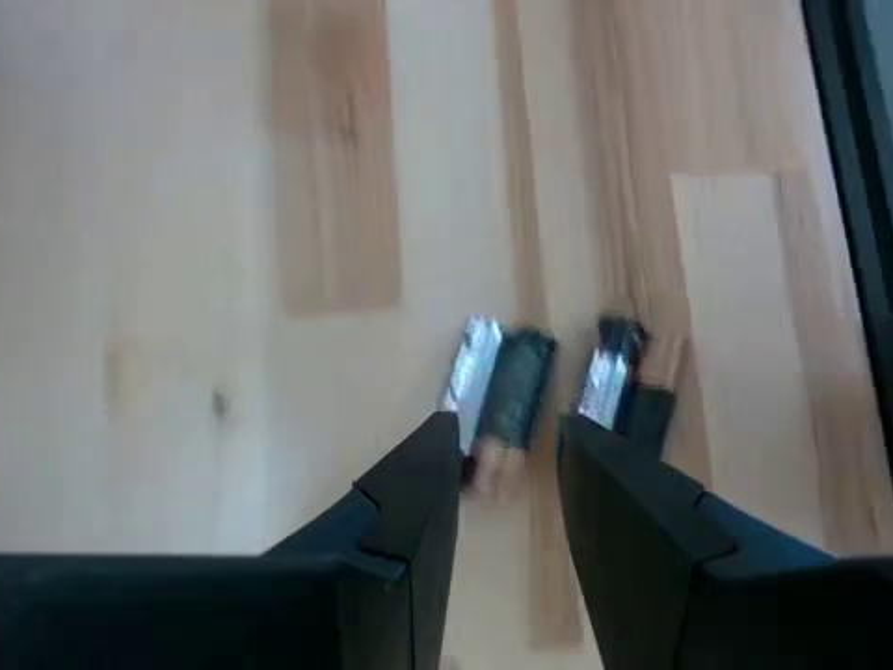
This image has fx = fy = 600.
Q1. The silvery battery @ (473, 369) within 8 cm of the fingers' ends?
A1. yes

